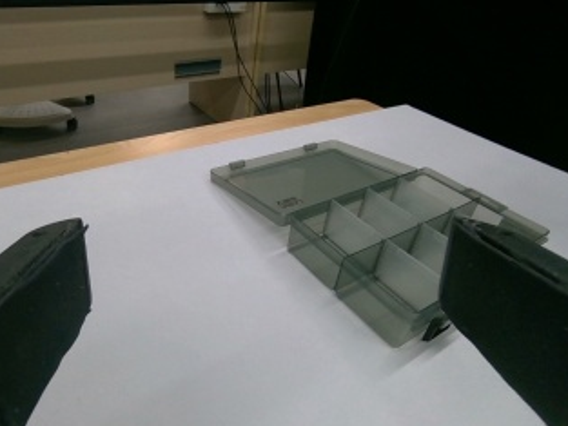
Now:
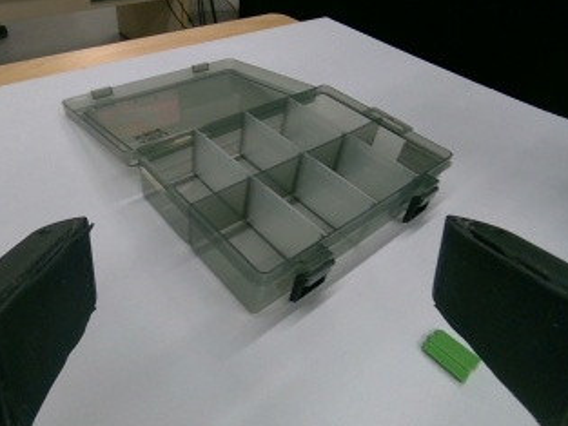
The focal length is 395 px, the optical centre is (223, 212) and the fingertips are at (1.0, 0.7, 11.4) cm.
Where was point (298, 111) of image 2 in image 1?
[406, 188]
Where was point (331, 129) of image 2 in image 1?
[439, 205]
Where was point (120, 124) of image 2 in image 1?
[259, 191]
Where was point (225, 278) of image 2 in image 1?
[369, 317]
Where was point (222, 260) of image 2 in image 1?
[370, 300]
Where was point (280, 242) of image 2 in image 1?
[408, 294]
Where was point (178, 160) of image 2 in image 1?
[315, 222]
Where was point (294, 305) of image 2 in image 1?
[427, 344]
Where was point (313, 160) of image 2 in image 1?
[430, 230]
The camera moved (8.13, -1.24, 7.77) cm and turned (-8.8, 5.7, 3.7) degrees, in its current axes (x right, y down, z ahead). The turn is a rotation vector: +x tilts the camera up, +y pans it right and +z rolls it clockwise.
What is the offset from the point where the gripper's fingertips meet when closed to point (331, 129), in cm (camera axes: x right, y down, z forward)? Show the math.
Same point in image 1: (439, 205)
Lens distortion: small
With the camera's turn undone = (439, 205) rotated by (8.8, -5.7, -3.7) degrees = (391, 133)
Disparity in x = 391 - 331 = 60 px
Pixels from centre = 391 - 223 = 168 px
Depth = (focal length * move right - pixels from centre * move ahead) / disparity = (395 * 8.13 - 168 * 7.77) / 60 = (3211.35 - 1305.36) / 60 = 1905.99 / 60 = 31.8 cm
Right of the camera = (x - centre x) * depth / focal length = (331 - 223) * 31.8 / 395 = 8.7 cm
Down from the camera = (y - centre y) * depth / focal length = (129 - 212) * 31.8 / 395 = -6.7 cm
Offset = (right, down, depth) - fingertips = (8.7, -6.7, 31.8) - (1.0, 0.7, 11.4) = (7.7, -7.4, 20.4) cm
Would the fingertips close on that exact spot? no
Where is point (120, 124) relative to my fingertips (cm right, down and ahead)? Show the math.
Same point in image 1: (259, 191)
Lens distortion: small
With the camera's turn undone = (259, 191) rotated by (8.8, -5.7, -3.7) degrees = (216, 128)
Disparity in x = 216 - 120 = 96 px
Pixels from centre = 216 - 223 = -7 px
Depth = (focal length * move right - pixels from centre * move ahead) / disparity = (395 * 8.13 - (-7) * 7.77) / 96 = (3211.35 - (-54.39)) / 96 = 3265.74 / 96 = 34.0 cm
Right of the camera = (x - centre x) * depth / focal length = (120 - 223) * 34.0 / 395 = -8.9 cm
Down from the camera = (y - centre y) * depth / focal length = (124 - 212) * 34.0 / 395 = -7.6 cm
Offset = (right, down, depth) - fingertips = (-8.9, -7.6, 34.0) - (1.0, 0.7, 11.4) = (-9.9, -8.3, 22.6) cm
Would the fingertips close on that exact spot? no
